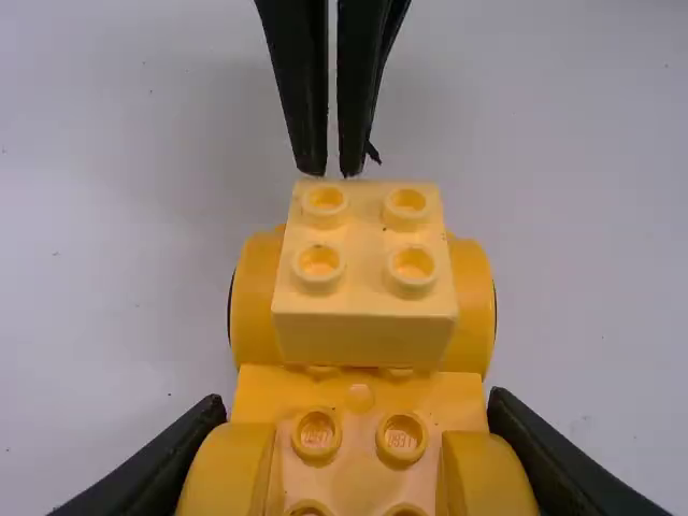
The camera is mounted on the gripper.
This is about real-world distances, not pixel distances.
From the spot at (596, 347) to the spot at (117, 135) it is 0.188 meters.
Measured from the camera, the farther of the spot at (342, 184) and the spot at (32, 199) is the spot at (32, 199).
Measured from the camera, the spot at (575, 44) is 0.216 meters away.
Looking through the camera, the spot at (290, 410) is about 0.080 meters away.
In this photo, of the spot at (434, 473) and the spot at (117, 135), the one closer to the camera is the spot at (434, 473).
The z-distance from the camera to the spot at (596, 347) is 0.116 meters.
